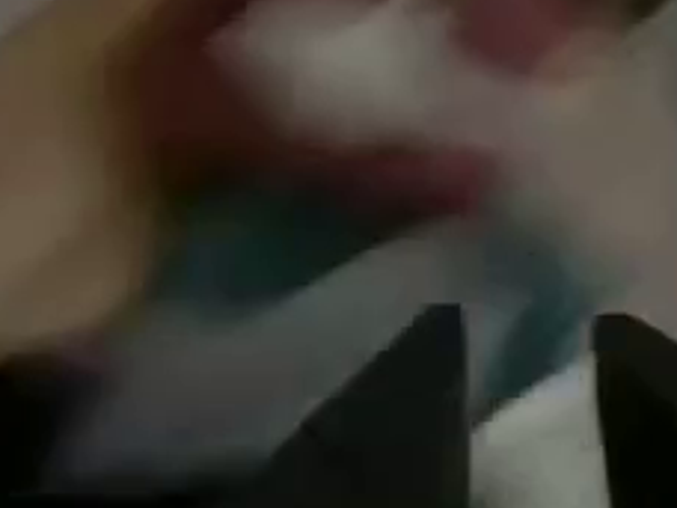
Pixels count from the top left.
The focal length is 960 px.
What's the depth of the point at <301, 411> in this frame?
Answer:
0.328 meters
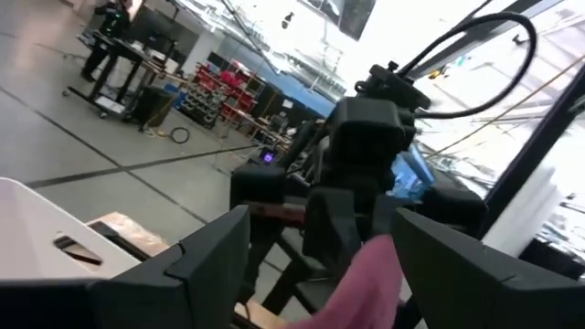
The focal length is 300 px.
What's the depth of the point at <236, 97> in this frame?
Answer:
5.196 meters
